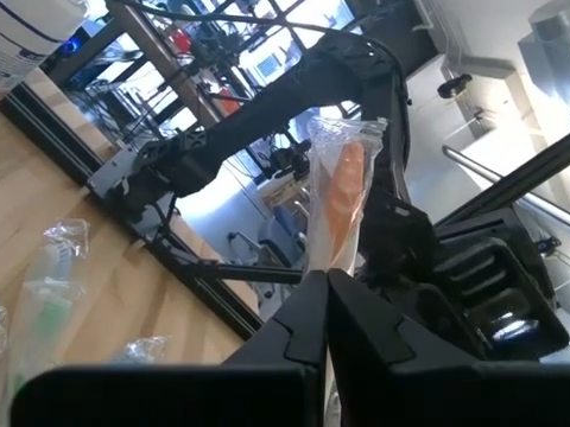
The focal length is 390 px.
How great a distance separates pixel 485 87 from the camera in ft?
13.948

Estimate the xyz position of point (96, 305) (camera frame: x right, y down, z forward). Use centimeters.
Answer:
(-21.5, 10.5, 44.1)

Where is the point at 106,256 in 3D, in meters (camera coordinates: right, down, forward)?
(-0.236, 0.057, 0.511)

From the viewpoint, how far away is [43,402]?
3.6 centimetres

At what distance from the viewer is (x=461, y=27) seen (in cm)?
408.4

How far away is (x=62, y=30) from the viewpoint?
32.2 centimetres

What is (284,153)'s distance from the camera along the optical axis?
1945 millimetres

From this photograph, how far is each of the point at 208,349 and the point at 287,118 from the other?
360mm

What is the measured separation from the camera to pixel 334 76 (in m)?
0.468

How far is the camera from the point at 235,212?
3.824 metres

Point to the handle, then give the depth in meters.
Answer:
(335, 252), 0.123 meters

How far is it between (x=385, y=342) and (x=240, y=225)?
363.2cm

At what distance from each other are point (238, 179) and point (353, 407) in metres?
4.206

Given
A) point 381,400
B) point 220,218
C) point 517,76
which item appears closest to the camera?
point 381,400

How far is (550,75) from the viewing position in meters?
2.688

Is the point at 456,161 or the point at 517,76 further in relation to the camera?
the point at 456,161

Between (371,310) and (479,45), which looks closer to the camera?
(371,310)

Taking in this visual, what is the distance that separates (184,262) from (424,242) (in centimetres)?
44.5
